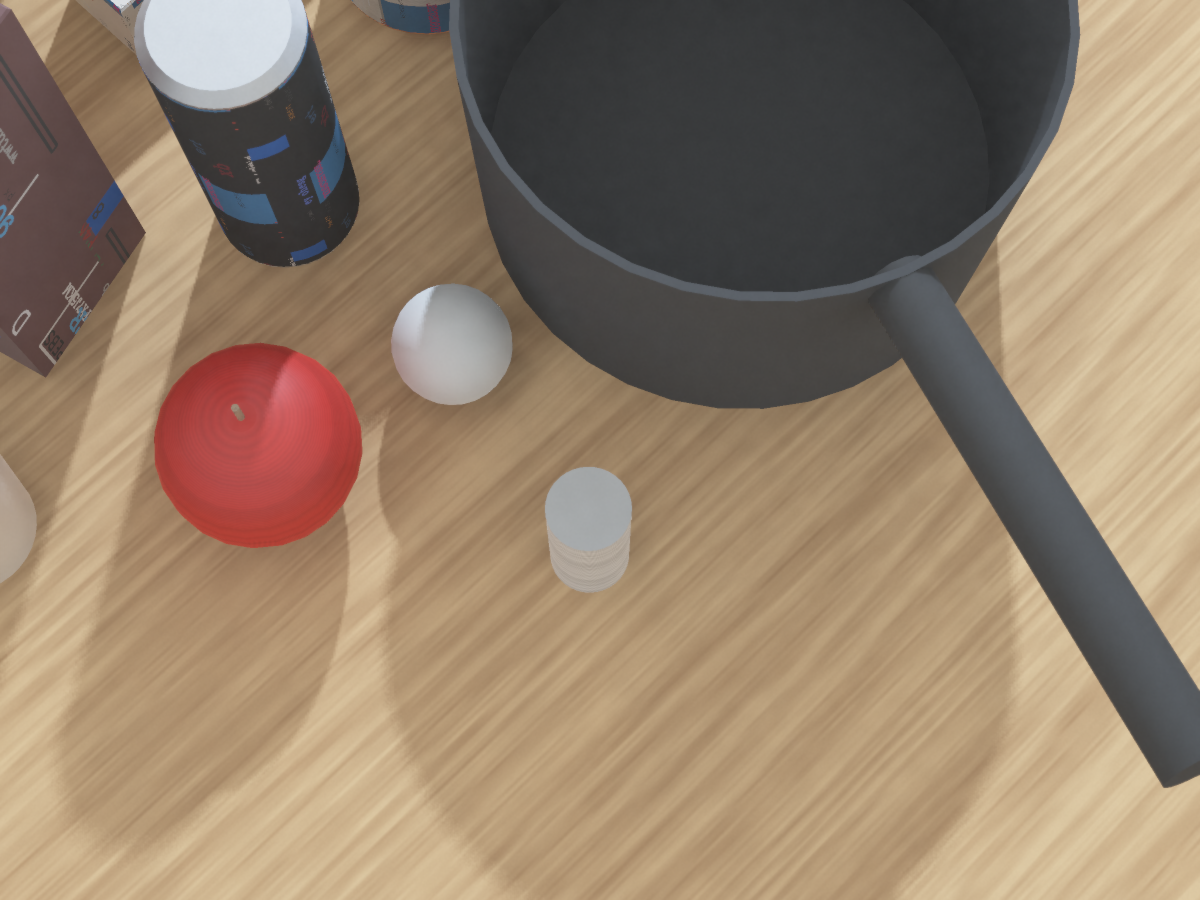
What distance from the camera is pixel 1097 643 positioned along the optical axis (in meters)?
0.498

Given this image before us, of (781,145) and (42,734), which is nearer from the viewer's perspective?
(42,734)

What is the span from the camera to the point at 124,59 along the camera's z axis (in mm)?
699

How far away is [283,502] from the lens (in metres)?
0.594

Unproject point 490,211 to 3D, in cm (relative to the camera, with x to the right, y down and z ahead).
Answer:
(-3.8, -8.4, 63.6)

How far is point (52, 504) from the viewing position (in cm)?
64.8

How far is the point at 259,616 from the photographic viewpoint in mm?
637

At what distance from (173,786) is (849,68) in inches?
14.26

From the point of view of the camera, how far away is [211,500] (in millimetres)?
593

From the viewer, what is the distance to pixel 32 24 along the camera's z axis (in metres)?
0.703

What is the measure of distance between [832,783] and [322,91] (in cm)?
28.7

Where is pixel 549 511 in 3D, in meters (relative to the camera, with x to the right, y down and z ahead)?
(-0.016, 0.020, 0.582)

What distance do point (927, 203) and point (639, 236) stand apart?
0.108 m

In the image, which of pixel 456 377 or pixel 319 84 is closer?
pixel 319 84

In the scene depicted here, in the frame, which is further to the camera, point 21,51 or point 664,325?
point 664,325

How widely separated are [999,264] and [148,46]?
31.6cm

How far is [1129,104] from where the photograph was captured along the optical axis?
69.3 centimetres

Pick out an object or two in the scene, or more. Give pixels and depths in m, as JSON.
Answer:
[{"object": "cylinder", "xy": [589, 528], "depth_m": 0.580}, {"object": "ball", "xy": [451, 344], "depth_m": 0.621}]
